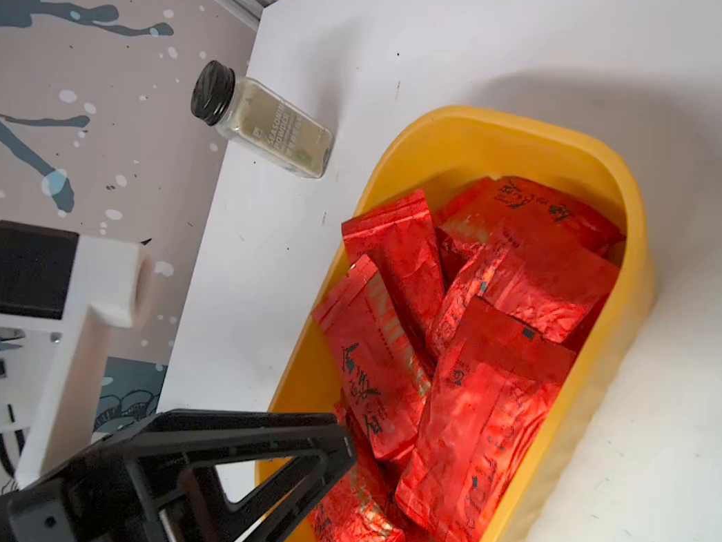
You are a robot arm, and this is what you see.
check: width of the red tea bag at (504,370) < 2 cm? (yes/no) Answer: no
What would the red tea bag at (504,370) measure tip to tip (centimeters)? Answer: ~10.6 cm
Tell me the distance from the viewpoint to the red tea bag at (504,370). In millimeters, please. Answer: ~188 mm
